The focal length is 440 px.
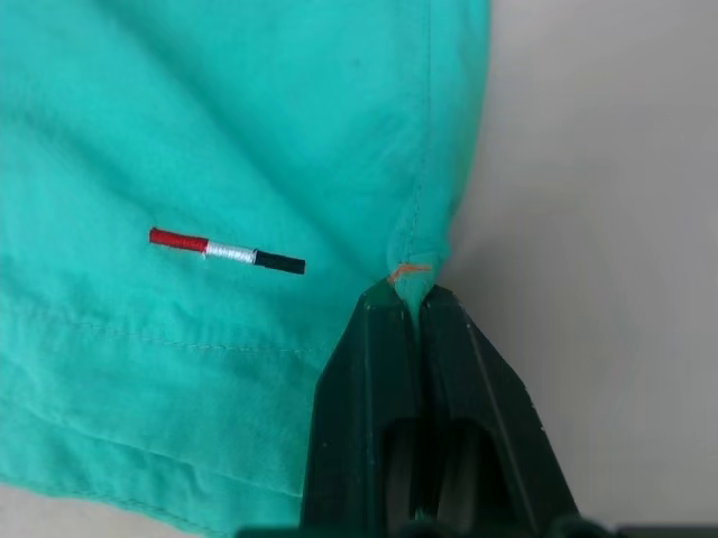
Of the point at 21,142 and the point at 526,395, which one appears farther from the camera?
the point at 21,142

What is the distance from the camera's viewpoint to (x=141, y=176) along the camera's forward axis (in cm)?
11.0

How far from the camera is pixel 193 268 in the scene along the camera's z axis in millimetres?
105

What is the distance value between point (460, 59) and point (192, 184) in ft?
0.229

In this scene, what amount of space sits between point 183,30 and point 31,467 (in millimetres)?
117

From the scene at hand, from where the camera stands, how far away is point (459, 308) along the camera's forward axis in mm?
77

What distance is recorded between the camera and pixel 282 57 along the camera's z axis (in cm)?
10.8

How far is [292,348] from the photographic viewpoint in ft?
0.324

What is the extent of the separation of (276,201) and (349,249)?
0.069 ft

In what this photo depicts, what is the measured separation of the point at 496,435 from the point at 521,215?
5.7 centimetres

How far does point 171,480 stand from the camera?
3.89 inches

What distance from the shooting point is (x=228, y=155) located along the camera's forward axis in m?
0.107

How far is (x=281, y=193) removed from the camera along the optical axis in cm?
10.4

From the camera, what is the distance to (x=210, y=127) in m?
0.108

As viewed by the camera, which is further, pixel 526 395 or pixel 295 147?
pixel 295 147

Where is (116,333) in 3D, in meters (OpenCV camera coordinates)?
(-0.061, 0.016, 0.110)

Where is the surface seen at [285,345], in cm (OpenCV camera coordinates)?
(-1.7, 1.7, 9.9)

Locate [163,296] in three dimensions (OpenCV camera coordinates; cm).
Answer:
(-4.8, 0.6, 10.7)

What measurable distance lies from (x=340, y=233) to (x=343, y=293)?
14 mm

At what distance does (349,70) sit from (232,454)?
0.091 metres

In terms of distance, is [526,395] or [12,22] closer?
[526,395]
